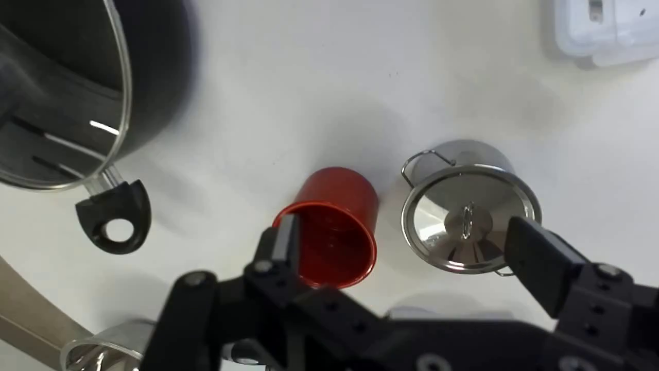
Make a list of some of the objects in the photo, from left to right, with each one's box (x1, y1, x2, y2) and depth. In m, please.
1. large black pot: [0, 0, 192, 254], 0.397 m
2. small stainless steel pot: [60, 321, 154, 371], 0.515 m
3. red cup: [273, 167, 378, 288], 0.298 m
4. small stainless steel pot: [401, 140, 542, 276], 0.288 m
5. clear plastic container: [554, 0, 659, 66], 0.233 m

